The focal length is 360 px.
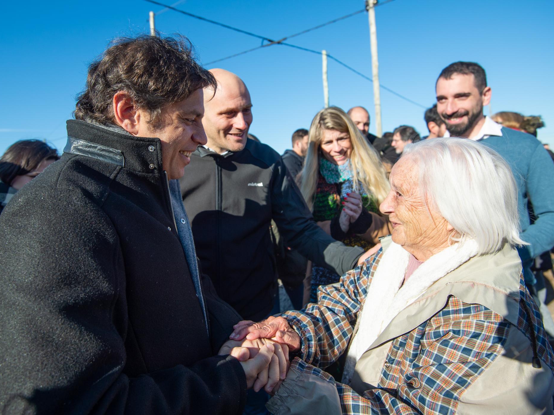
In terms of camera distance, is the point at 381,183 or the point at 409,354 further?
the point at 381,183

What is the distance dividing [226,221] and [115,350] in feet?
4.73

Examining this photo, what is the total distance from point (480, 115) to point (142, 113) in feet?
9.38

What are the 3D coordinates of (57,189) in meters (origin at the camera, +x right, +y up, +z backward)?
(-0.63, 0.05, -1.04)

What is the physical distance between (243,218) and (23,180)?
1952mm

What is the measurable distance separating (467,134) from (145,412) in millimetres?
3125

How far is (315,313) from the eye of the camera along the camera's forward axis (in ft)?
6.55

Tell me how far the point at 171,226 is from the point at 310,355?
919 mm

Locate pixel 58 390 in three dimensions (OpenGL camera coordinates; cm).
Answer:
(-52, -43, -86)

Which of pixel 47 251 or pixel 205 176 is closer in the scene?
pixel 47 251

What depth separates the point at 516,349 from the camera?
1.29 m

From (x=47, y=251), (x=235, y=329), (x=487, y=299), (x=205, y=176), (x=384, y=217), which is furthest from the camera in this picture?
(x=384, y=217)

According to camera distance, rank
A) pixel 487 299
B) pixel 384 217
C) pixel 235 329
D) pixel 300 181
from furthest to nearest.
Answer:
pixel 300 181 → pixel 384 217 → pixel 235 329 → pixel 487 299

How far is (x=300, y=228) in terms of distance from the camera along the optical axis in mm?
2704

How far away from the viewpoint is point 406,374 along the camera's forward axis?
4.85ft

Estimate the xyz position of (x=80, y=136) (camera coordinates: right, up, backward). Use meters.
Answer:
(-0.69, 0.25, -1.28)

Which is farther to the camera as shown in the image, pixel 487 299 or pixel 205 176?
pixel 205 176

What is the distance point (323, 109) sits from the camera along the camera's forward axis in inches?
144

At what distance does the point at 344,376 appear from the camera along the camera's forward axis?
1823 mm

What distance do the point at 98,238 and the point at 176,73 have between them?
710 millimetres

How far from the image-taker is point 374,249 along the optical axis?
228 centimetres

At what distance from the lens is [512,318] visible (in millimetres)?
1292

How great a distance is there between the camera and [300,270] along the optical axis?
3.57 metres
